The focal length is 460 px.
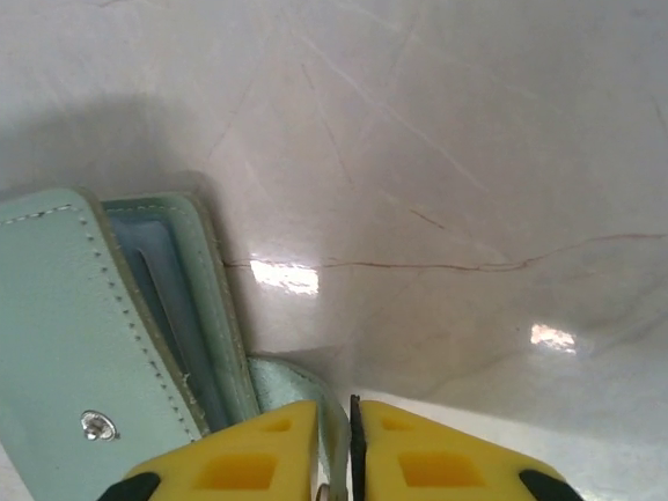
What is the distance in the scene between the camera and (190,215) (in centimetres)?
9.2

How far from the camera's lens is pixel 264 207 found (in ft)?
0.297

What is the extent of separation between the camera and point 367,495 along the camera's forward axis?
0.064m

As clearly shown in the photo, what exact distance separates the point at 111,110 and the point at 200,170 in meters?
0.022

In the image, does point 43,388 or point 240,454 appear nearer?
point 240,454

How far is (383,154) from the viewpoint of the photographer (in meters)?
0.080

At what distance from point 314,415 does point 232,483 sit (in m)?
0.018

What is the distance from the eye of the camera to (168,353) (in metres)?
0.089

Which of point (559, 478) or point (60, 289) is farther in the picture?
point (60, 289)

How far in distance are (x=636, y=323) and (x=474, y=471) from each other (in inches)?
1.60

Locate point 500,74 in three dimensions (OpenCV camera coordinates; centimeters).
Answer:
(2.6, -2.7, 7.0)

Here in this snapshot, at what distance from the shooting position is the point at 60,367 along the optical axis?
9.6 centimetres

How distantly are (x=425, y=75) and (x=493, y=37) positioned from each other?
0.037 ft

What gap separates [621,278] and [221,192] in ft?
0.245

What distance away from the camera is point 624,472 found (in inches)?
3.63

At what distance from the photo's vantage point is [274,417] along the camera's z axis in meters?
0.080

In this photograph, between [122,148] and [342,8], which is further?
[122,148]

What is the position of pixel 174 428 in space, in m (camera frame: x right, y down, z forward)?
(-0.034, 0.038, 0.095)

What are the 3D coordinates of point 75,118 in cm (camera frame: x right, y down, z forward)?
(-5.4, -2.8, 9.5)

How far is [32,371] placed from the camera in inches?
3.92

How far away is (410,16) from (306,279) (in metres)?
0.052
